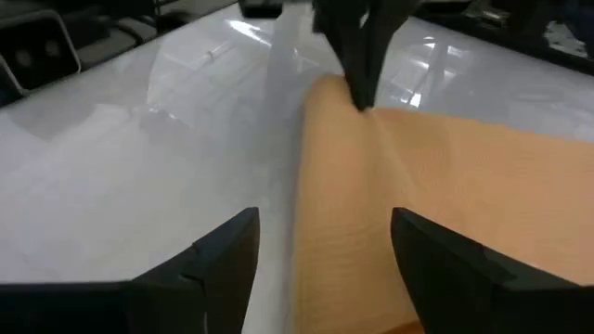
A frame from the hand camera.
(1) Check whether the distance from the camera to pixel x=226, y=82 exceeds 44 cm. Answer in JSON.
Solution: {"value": false}
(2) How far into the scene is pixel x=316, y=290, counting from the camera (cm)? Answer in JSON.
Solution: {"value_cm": 12.5}
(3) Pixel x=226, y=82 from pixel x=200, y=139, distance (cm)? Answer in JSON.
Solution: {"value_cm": 7.5}
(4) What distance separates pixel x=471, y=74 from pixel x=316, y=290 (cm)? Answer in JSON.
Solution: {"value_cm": 35.3}
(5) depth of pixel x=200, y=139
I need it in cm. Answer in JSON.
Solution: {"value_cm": 19.7}
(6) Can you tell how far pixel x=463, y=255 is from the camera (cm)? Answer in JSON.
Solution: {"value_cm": 6.9}
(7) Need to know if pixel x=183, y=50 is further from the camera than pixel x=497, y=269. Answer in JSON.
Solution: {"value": true}
